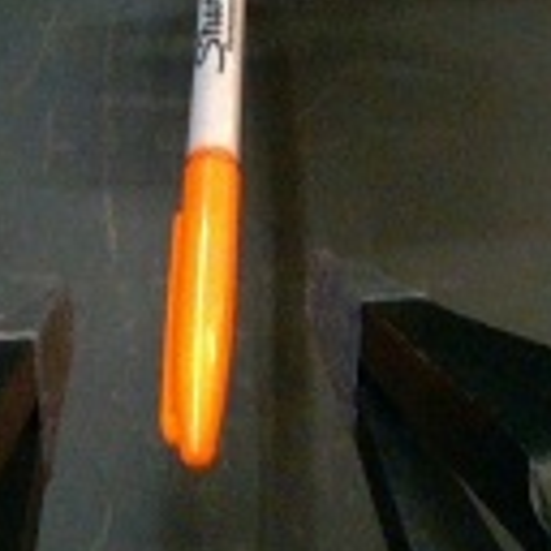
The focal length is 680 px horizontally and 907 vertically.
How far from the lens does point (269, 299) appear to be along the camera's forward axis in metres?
0.233

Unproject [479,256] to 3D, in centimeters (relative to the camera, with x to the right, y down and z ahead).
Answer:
(6.9, -0.6, 24.2)

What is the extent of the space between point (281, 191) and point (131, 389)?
7.4cm

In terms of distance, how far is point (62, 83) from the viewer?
0.245 metres

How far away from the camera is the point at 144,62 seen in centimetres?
25.0

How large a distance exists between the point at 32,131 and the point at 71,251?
4.0cm

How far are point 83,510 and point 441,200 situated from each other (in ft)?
0.473

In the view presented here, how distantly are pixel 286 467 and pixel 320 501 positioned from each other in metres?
0.013

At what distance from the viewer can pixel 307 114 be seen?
0.819ft

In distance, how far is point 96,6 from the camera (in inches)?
9.99

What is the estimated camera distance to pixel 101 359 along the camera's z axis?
0.734ft

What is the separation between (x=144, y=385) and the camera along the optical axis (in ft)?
0.732

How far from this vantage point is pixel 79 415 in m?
0.219

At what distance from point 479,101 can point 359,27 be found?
0.158ft

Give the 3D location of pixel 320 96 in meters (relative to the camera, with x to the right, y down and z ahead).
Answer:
(0.016, -0.050, 0.252)

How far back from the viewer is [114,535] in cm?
21.2

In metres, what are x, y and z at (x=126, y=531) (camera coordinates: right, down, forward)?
(-0.047, 0.060, 0.213)

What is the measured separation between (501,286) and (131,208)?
128 mm
